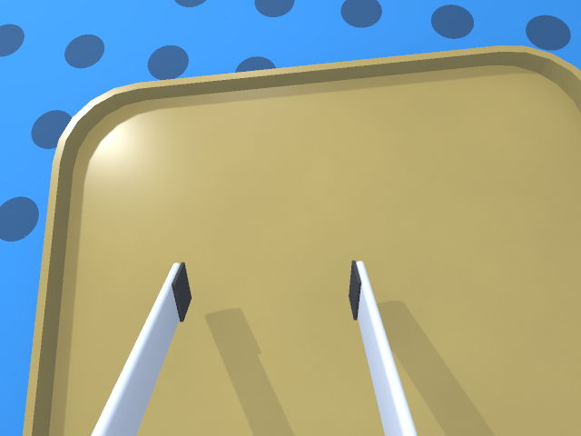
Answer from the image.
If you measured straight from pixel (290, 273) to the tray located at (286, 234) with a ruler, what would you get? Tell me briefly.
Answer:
About 1.9 centimetres apart.
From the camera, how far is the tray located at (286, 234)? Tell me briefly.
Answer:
It's 17.2 centimetres away.
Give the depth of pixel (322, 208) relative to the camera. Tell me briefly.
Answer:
Close to 17.5 centimetres.
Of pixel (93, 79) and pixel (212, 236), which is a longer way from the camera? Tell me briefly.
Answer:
Pixel (93, 79), by depth.
